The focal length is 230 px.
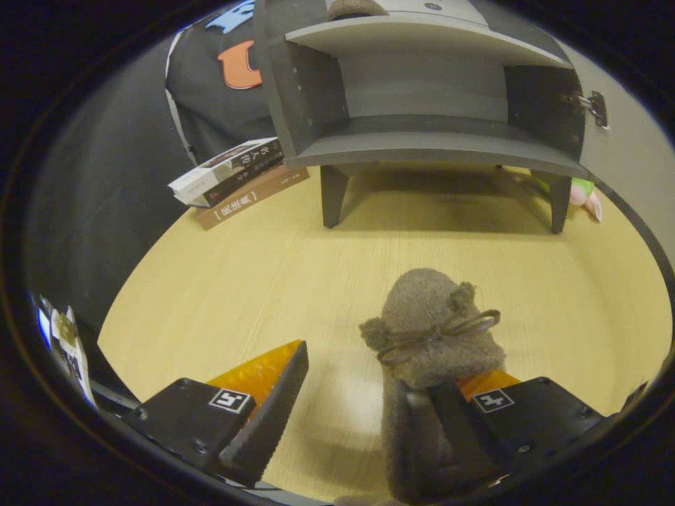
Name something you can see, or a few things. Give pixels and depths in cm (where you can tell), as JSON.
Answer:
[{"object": "metal hinge", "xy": [595, 107]}, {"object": "grey shoe cabinet", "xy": [427, 105], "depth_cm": 33.5}, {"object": "grey-brown fuzzy shoe", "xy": [432, 337]}, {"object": "pink-and-green soft toy", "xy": [586, 197]}]

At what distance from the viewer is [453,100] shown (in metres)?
0.308

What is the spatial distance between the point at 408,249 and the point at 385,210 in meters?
0.100

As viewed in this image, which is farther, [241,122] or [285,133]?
[241,122]

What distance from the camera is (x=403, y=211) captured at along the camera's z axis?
1.035 ft

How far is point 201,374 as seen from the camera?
163 millimetres

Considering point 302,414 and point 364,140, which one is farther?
point 364,140

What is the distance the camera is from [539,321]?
13.3 centimetres

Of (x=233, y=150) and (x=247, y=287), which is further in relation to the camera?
(x=233, y=150)

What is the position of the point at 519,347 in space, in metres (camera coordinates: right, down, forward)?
(0.139, 0.084, 0.122)

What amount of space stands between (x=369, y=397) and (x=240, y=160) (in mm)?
461

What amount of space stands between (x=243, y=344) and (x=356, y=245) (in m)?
0.179

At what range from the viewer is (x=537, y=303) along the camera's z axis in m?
0.148

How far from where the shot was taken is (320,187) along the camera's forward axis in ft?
1.381

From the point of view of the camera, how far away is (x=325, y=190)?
11.27 inches

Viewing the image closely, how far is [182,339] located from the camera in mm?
199

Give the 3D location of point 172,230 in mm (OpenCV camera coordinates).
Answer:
(-416, -70, 469)

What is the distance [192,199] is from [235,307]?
25.9 centimetres
